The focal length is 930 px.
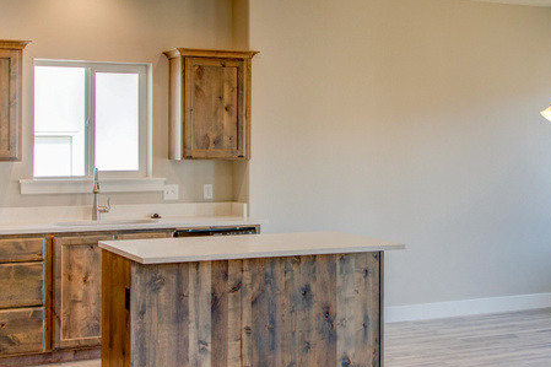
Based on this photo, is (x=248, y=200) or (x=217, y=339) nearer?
(x=217, y=339)

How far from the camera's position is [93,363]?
603 cm

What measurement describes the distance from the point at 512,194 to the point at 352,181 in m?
1.53

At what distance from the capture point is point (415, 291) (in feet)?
24.1

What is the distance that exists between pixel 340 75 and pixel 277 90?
54cm

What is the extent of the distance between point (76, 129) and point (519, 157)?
3642 millimetres

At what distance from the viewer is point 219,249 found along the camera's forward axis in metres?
4.72

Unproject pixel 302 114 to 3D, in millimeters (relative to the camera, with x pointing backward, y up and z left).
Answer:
(-6970, 513, -208)

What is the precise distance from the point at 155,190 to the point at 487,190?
277cm

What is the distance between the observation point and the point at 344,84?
7.10 meters

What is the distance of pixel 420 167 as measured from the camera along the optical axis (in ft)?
24.2

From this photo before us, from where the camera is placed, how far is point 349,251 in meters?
4.88

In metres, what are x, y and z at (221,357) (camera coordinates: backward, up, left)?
(-4.69, -0.88, 0.27)

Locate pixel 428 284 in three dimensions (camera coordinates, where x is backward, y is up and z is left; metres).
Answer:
(-7.41, -0.82, -1.25)

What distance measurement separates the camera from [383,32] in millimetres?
7237

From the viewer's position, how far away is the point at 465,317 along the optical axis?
7410 millimetres

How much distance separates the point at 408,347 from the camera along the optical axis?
625 cm

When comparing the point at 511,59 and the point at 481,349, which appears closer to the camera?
the point at 481,349

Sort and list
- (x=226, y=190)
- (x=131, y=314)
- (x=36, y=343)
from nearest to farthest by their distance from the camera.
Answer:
(x=131, y=314) < (x=36, y=343) < (x=226, y=190)

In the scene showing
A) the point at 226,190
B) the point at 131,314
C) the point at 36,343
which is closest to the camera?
the point at 131,314

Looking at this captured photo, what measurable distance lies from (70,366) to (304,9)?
3.06m

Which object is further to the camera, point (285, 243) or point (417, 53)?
point (417, 53)

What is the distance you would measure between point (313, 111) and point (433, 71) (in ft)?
3.70
